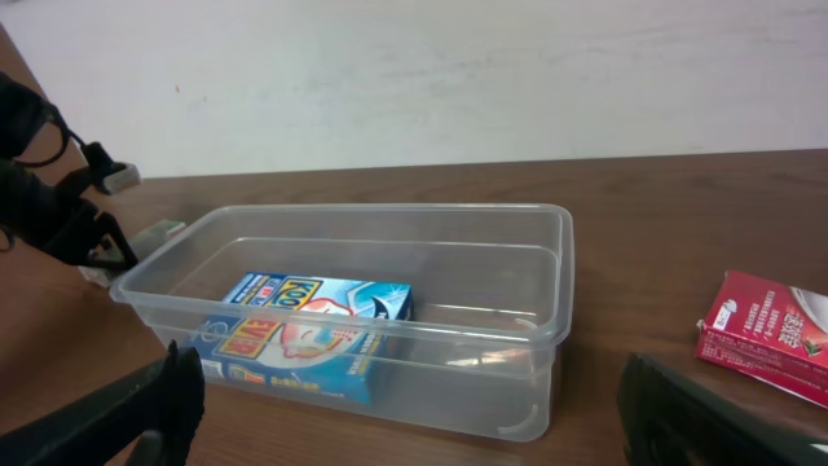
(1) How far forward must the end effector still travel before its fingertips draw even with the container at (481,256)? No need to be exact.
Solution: 22 centimetres in the pointing direction.
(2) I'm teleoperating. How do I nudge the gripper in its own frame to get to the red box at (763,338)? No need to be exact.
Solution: In the end effector's own frame, reaching the red box at (763,338) takes a move of 21 centimetres to the right, 9 centimetres down and 13 centimetres forward.
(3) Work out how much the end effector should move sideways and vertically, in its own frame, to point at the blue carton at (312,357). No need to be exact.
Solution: The sideways and vertical offset from the gripper's axis to the blue carton at (312,357) is 7 centimetres to the left and 12 centimetres down.
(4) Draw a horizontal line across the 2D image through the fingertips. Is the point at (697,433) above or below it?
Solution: In the 2D image, the point at (697,433) is below the fingertips.
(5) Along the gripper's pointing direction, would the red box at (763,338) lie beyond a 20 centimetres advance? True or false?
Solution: False
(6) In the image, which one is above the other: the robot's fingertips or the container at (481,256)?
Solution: The container at (481,256) appears above the robot's fingertips in the image.
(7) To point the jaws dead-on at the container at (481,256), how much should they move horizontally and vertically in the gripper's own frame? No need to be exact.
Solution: To center the container at (481,256) on the tool axis, the gripper moves 6 centimetres to the right and 9 centimetres down.
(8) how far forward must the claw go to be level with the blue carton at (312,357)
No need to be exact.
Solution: 14 centimetres forward.
